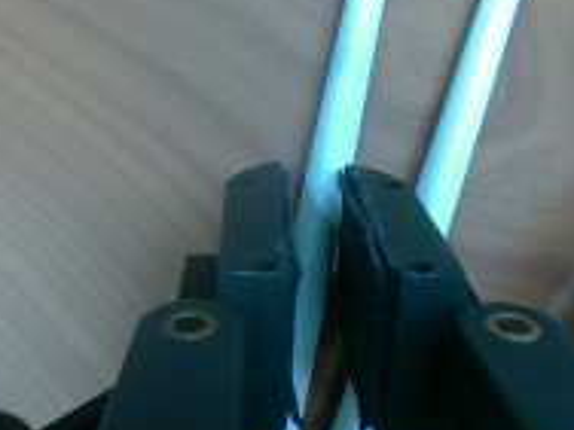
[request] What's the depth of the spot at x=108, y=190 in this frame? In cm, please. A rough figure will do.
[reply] About 11 cm.
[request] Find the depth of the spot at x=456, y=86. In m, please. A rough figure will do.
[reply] Its depth is about 0.12 m.
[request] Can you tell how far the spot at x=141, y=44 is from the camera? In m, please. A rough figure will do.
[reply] 0.11 m or so.
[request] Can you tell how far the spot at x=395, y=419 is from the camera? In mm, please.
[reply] About 78 mm from the camera.
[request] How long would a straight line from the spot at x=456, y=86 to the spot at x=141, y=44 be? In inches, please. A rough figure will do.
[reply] The distance is about 2 in.
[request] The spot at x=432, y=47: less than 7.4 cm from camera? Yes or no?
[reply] No
